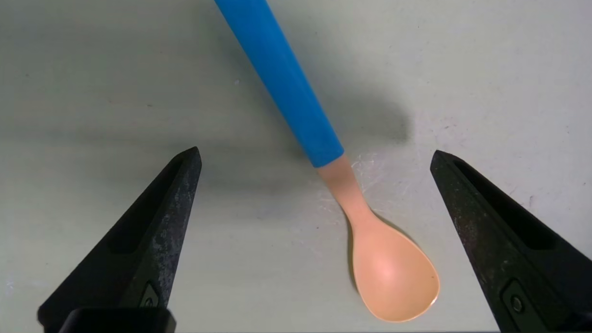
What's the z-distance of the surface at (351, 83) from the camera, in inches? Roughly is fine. 5 in.
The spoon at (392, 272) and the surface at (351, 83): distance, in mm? 97 mm.
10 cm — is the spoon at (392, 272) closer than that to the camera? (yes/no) No.
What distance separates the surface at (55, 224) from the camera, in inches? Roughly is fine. 5 in.
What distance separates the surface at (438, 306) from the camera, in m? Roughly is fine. 0.18 m.
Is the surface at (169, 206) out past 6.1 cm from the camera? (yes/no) Yes.
